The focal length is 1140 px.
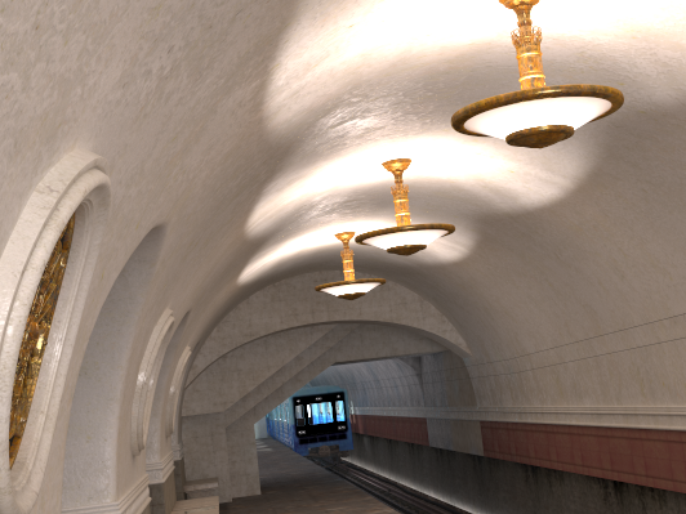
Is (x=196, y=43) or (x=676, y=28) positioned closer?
(x=196, y=43)

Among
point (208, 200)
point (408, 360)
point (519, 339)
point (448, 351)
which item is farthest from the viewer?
point (408, 360)

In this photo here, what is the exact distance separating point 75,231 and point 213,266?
7.67 m

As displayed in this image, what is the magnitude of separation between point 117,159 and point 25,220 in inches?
46.0

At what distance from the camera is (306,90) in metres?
7.16

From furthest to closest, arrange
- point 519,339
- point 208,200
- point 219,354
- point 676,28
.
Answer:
1. point 219,354
2. point 519,339
3. point 208,200
4. point 676,28

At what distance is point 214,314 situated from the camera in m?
17.6

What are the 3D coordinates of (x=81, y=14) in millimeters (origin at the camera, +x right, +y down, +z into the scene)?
(-657, -612, 2907)

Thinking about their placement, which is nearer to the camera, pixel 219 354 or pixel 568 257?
pixel 568 257

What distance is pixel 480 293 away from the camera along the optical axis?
17.6 m

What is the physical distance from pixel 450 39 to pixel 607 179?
3.54m

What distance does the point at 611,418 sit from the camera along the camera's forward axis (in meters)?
14.3

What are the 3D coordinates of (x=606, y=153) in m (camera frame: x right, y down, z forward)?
(2.31, -0.90, 9.90)

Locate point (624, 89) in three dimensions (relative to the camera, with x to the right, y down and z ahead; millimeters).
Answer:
(2098, -1248, 8403)

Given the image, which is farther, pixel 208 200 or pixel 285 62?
pixel 208 200

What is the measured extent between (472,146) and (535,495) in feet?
31.0

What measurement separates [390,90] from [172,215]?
7.87ft

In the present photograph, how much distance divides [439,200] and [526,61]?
22.9 feet

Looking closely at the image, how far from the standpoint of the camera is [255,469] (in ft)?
74.6

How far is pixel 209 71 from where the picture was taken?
16.2ft

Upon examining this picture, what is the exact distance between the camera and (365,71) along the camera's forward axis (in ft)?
24.8

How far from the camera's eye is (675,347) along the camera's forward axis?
468 inches

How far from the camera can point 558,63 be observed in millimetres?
8174
